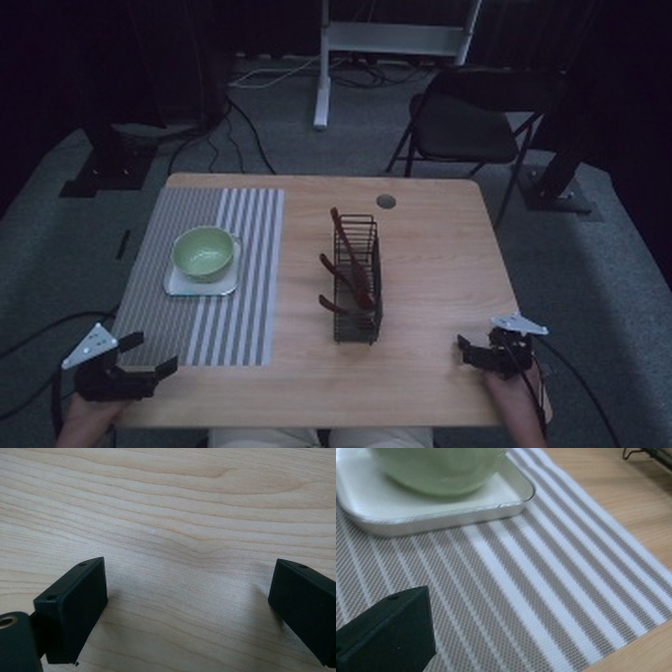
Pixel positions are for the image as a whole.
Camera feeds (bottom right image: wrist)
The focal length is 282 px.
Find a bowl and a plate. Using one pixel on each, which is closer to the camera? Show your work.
Bowl: at (440, 457), depth ~ 18.8 cm
Plate: at (400, 507), depth ~ 21.8 cm
Compare the depths: 18.8 < 21.8
Closer to the camera: bowl
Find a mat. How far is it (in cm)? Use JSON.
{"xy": [529, 593], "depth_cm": 19.5}
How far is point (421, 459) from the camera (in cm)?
18.8
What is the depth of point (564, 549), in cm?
23.7
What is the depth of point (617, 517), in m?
0.294
